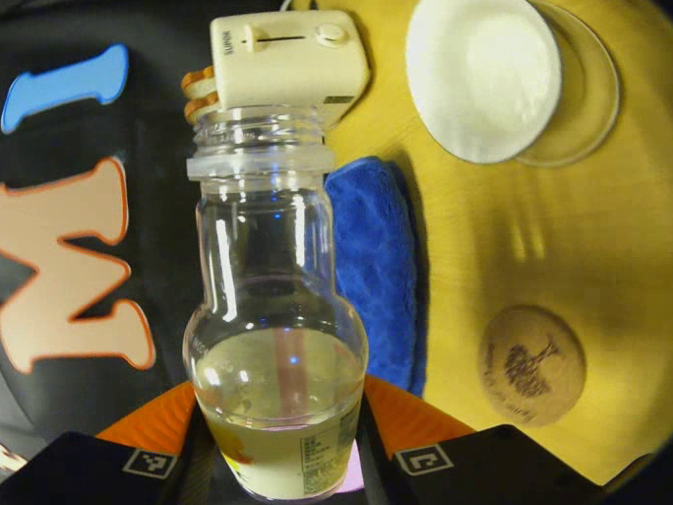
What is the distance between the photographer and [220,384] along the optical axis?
86 millimetres

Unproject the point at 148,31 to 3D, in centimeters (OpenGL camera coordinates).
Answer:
(-28.0, 40.0, -31.1)

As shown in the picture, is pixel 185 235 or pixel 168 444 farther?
pixel 185 235

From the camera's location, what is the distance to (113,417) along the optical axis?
14.11 inches

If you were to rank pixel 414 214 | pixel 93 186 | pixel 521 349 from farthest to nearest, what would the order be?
pixel 93 186, pixel 414 214, pixel 521 349

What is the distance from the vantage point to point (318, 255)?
9.1 centimetres

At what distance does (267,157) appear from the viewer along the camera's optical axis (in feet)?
0.249

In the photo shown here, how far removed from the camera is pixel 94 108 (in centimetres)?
34.2

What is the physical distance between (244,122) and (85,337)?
0.488 metres

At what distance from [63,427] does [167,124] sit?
655 millimetres

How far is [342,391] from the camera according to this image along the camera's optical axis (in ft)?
0.311

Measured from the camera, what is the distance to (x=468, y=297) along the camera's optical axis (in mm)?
198

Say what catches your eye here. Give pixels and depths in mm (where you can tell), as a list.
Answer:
- water bottle [275, 312]
- coaster [531, 364]: 139 mm

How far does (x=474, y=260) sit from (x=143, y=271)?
414 mm

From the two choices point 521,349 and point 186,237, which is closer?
point 521,349

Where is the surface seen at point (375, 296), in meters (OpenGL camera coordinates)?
(0.034, -0.043, -0.267)

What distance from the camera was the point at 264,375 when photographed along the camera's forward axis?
84 mm

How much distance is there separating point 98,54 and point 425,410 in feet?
2.046
